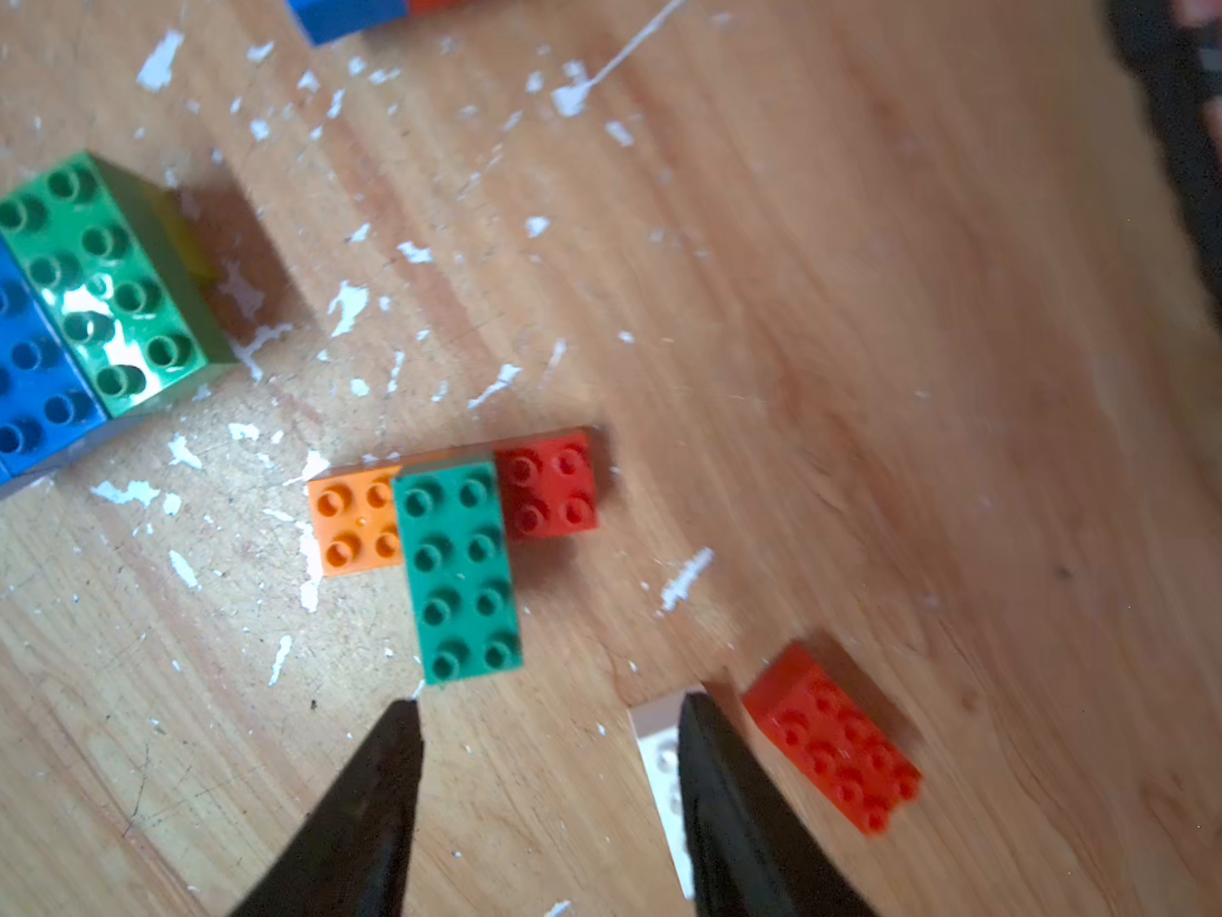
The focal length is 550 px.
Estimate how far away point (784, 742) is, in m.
0.201
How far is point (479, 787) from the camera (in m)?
0.218
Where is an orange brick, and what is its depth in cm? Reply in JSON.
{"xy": [349, 500], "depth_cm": 18.8}
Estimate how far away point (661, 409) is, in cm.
21.0
